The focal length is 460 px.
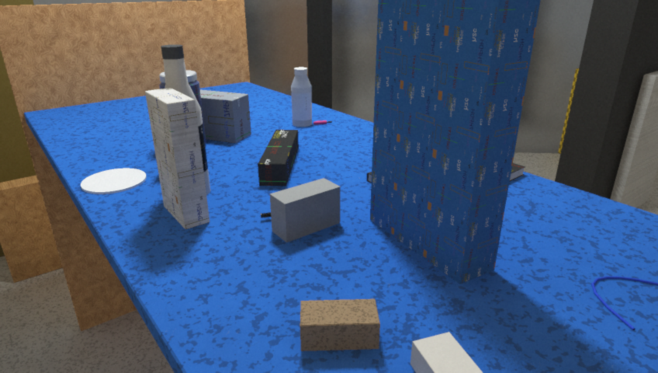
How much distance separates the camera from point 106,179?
790 millimetres

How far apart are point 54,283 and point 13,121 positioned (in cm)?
65.3

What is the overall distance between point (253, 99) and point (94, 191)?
2.206 ft

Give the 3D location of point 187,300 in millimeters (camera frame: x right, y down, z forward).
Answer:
(-153, 123, 496)

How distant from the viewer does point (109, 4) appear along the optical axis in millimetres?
1260

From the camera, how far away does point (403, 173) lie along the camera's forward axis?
570 millimetres

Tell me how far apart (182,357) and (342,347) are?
147 millimetres

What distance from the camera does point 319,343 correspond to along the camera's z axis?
1.387 feet

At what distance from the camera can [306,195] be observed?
60.5cm

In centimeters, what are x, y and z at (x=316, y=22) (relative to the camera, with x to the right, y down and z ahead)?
(-5.0, -67.9, 190.3)

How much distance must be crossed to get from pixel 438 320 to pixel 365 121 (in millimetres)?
729

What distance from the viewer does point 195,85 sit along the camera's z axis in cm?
89.3

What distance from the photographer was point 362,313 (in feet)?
1.41

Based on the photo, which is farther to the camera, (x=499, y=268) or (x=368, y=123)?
(x=368, y=123)

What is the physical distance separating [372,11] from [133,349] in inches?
88.75

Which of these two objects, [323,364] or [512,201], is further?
[512,201]

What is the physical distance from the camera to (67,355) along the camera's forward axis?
141.5 centimetres

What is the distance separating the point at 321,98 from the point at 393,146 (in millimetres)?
1477

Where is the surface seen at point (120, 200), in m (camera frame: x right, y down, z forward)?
(-0.329, 0.023, 0.723)

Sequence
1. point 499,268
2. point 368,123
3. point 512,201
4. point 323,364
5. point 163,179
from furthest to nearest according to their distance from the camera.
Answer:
1. point 368,123
2. point 512,201
3. point 163,179
4. point 499,268
5. point 323,364

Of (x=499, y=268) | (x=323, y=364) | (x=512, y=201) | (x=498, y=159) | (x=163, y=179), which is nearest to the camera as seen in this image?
(x=323, y=364)

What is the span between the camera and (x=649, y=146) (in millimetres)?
2139
